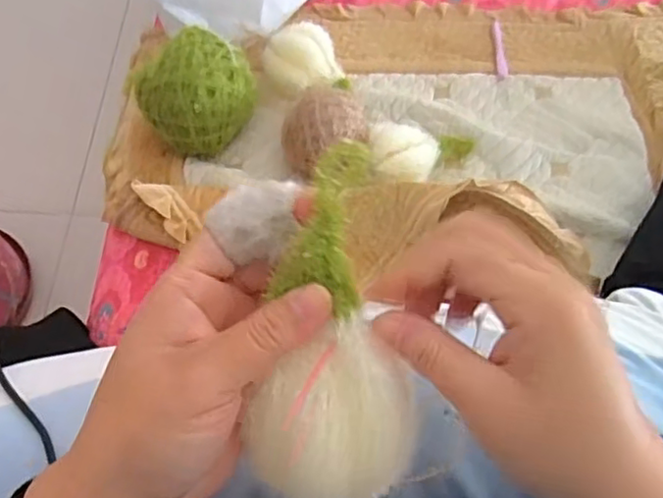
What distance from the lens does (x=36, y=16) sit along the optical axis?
7.077 feet

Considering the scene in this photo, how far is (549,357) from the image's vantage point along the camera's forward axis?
0.229 metres

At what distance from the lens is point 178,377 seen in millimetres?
230

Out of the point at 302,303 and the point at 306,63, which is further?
the point at 306,63

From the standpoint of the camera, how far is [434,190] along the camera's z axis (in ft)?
2.158

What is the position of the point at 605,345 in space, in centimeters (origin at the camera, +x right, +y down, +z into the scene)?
(10.0, 3.5, 23.1)

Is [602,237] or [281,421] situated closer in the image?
[281,421]

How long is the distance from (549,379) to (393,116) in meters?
0.608

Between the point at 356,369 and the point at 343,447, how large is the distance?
3.2cm

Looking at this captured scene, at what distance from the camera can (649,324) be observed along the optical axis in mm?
456

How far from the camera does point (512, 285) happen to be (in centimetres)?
23.8

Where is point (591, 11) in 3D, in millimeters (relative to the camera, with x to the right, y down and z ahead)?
(360, -327, 898)

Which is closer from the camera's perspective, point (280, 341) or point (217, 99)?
point (280, 341)

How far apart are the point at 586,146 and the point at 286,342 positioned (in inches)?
26.05

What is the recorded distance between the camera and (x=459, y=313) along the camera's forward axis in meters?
0.299

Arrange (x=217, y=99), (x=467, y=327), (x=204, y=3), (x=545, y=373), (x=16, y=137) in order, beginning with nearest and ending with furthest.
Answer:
(x=545, y=373)
(x=467, y=327)
(x=217, y=99)
(x=204, y=3)
(x=16, y=137)

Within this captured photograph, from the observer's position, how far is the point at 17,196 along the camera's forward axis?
224.4cm

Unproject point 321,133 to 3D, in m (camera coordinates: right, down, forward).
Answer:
(-0.011, -0.123, 0.679)

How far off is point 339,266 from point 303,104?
46.8 centimetres

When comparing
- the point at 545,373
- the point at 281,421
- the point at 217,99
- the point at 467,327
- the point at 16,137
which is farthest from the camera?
the point at 16,137

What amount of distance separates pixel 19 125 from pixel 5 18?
1.136ft

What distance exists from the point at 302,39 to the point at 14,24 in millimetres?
1772

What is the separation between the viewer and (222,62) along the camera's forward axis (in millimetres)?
686
